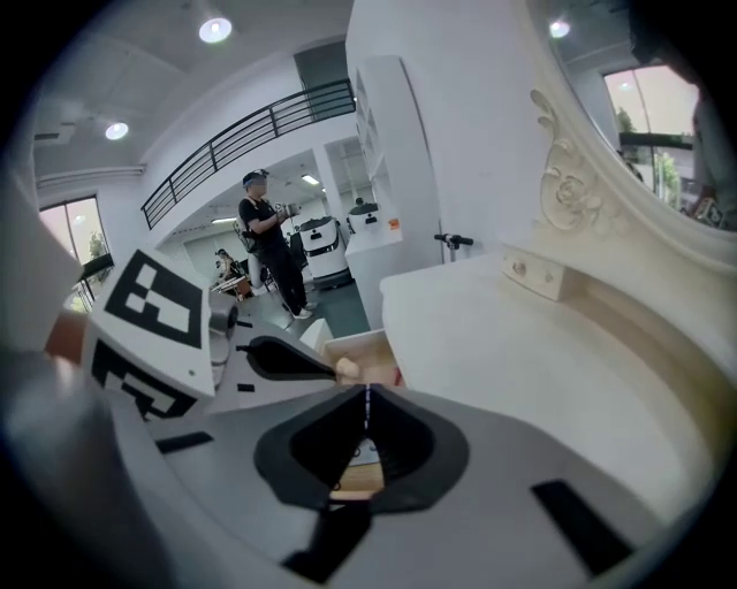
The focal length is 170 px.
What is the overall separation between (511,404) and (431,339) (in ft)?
0.471

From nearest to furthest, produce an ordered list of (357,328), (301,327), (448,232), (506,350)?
(506,350) < (448,232) < (357,328) < (301,327)

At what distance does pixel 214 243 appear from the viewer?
3.634 m

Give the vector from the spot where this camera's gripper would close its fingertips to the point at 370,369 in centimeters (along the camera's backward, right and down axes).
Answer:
(-29.6, 0.4, 12.6)

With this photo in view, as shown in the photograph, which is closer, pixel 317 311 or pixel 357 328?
pixel 357 328

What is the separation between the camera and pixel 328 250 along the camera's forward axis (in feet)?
7.752

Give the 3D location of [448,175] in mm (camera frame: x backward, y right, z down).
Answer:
(-696, 369, -581)

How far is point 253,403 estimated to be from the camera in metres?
0.096

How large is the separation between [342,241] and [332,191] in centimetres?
93.7

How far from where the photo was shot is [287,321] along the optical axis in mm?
2077

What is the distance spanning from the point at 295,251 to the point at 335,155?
2183 millimetres

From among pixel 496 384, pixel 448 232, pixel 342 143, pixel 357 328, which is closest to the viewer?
pixel 496 384

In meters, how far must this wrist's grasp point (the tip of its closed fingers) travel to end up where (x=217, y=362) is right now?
0.095

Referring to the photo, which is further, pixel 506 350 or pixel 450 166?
pixel 450 166

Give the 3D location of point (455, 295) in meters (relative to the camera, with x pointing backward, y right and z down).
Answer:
(-0.350, 0.179, -0.003)

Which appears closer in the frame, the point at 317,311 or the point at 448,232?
the point at 448,232

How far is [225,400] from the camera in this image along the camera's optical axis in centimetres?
8.2

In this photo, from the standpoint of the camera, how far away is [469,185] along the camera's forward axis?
0.577 metres

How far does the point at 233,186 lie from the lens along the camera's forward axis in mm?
2439

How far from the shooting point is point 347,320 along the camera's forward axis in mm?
1759

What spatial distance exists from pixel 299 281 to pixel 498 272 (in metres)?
2.122

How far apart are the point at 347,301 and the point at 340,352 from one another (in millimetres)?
1714

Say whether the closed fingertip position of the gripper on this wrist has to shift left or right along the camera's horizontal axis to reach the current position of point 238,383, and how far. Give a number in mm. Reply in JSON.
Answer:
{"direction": "left", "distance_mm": 86}

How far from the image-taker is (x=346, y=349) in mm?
416

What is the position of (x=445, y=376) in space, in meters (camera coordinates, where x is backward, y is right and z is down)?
(-0.197, 0.092, 0.101)

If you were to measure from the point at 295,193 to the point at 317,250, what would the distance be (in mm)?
2597

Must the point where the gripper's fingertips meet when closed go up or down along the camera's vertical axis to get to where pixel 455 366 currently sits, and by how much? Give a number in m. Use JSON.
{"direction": "down", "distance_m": 0.039}
